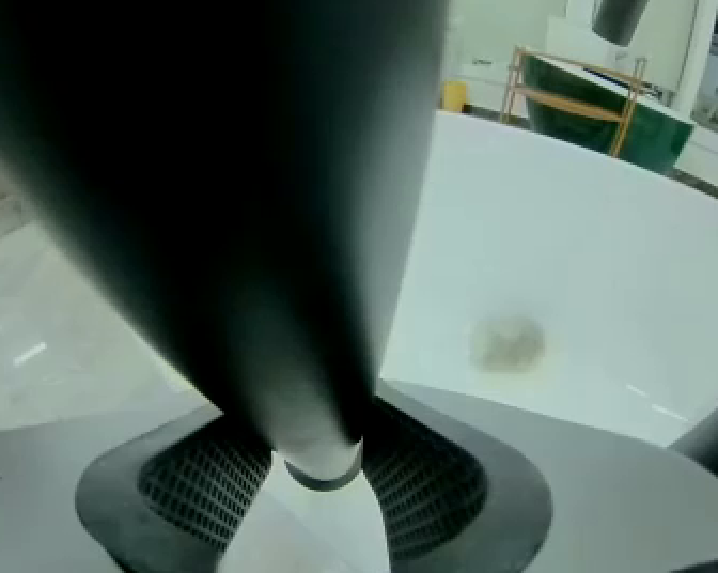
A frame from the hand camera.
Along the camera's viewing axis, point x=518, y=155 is 58.2 cm out.
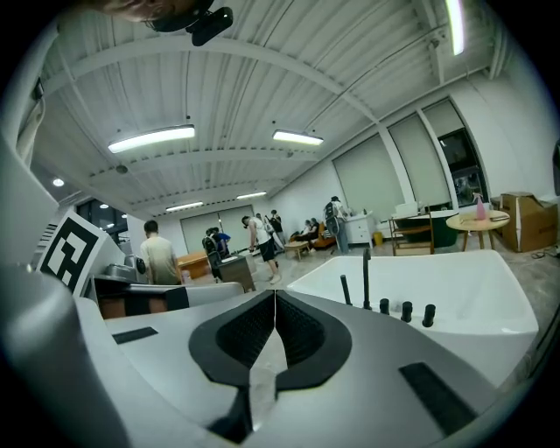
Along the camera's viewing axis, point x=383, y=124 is 203.5 cm out.
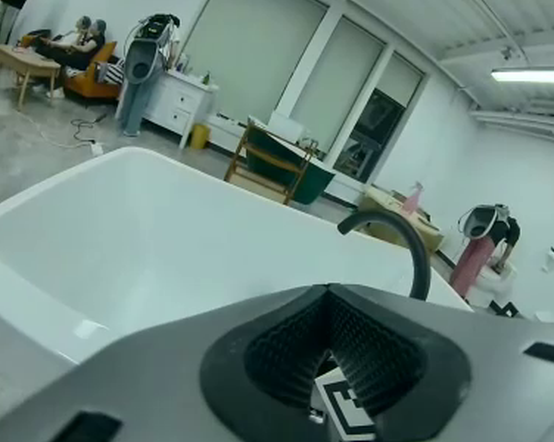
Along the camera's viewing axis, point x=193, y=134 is 259.5 cm out.
